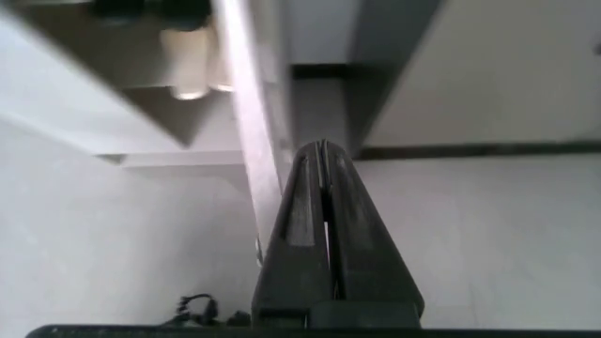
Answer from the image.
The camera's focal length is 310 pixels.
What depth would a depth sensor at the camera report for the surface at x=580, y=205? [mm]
927 mm.
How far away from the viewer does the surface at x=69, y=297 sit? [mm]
933 mm.
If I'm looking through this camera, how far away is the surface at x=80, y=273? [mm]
942 mm.
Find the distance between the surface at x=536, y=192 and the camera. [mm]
932 mm.
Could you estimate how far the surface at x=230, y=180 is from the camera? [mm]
957 mm.
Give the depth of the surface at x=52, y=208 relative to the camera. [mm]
972 mm.
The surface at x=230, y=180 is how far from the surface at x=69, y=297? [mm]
608 mm.
